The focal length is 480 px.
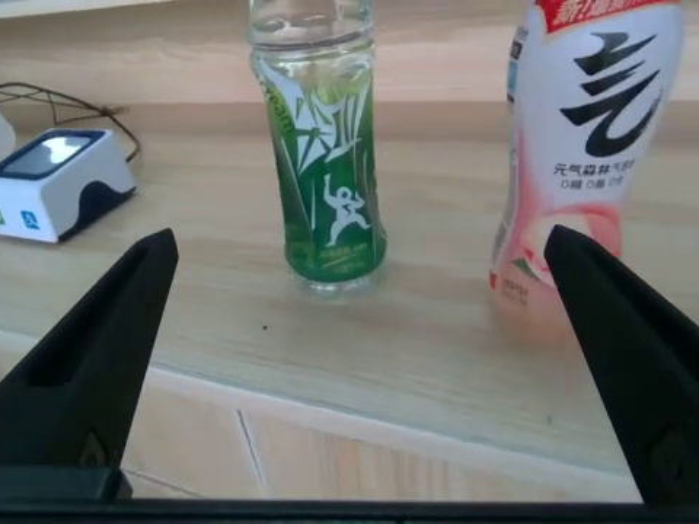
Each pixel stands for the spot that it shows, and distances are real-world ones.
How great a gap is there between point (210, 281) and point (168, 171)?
0.809ft

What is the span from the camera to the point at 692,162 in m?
0.438

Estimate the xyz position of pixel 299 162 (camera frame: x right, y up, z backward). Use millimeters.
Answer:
(-29, 56, -269)

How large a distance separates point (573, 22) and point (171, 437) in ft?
1.115

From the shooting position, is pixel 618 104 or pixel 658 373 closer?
pixel 658 373

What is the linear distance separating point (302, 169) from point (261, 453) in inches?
7.18

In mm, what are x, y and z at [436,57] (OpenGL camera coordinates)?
(109, 260, -618)

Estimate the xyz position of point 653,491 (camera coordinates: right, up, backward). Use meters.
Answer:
(0.050, -0.038, -0.082)

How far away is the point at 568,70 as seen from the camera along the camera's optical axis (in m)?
0.192

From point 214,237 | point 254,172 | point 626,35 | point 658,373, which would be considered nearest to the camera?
point 658,373

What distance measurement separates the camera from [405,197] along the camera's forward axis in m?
0.436

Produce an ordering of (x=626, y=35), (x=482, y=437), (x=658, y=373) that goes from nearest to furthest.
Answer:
(x=658, y=373)
(x=626, y=35)
(x=482, y=437)

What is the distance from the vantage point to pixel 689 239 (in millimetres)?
355

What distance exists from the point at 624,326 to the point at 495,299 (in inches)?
8.10

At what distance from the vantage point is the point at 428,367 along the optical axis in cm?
27.7

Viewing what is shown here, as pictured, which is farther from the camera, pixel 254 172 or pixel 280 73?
pixel 254 172

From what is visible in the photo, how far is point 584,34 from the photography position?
0.184m

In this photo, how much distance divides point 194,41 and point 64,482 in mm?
781

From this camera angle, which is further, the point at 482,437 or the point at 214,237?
the point at 214,237

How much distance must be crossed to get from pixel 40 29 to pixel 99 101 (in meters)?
0.142

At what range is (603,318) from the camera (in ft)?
0.322

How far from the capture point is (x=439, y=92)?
64.0cm

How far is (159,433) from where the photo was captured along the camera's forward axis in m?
0.342
